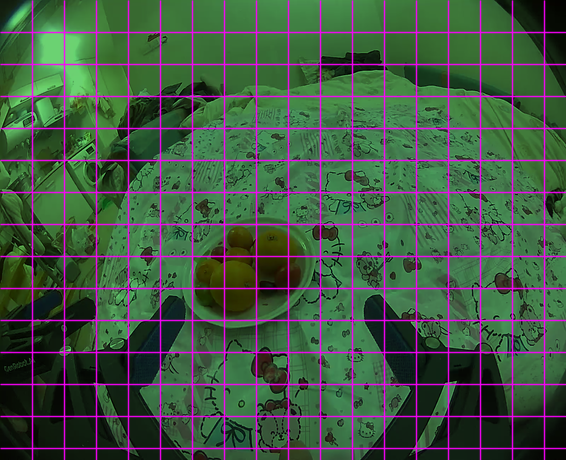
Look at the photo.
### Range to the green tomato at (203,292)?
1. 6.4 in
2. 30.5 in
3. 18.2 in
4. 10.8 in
4

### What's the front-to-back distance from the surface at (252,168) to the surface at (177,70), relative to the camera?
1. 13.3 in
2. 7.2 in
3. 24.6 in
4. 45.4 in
3

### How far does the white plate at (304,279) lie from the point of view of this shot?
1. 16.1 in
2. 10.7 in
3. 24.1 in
2

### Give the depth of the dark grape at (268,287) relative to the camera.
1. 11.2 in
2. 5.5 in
1

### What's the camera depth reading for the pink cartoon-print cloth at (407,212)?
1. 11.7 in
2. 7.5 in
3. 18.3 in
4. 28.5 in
1

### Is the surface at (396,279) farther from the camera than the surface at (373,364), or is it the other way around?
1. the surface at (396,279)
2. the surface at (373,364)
1

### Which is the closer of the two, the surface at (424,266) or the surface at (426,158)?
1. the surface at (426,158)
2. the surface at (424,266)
2

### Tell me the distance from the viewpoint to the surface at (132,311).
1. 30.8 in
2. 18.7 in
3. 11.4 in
3

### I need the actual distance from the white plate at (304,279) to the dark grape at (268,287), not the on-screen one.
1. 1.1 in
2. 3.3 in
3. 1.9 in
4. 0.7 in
3

